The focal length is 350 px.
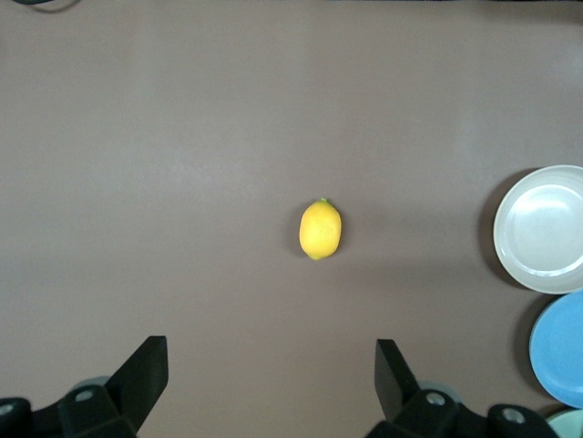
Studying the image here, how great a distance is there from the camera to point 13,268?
0.59 m

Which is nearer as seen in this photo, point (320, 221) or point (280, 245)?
point (320, 221)

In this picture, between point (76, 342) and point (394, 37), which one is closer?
point (394, 37)

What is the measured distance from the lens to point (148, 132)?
1.864 ft

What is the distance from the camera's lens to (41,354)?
1.981 ft

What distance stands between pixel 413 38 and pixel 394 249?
33.0 centimetres

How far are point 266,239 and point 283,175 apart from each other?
0.350 ft

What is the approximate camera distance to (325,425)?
59.2 centimetres

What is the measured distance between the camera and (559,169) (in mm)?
527

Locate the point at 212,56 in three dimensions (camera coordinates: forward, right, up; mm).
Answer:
(555, -129, 263)

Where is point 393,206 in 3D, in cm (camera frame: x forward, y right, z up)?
(56.4, 15.9, 2.6)

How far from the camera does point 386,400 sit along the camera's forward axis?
132mm

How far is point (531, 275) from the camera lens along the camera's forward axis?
54.6 cm

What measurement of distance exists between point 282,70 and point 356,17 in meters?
0.14

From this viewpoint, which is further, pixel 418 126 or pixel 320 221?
pixel 418 126

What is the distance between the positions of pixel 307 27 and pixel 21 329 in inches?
27.28

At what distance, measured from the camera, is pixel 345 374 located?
58.5cm
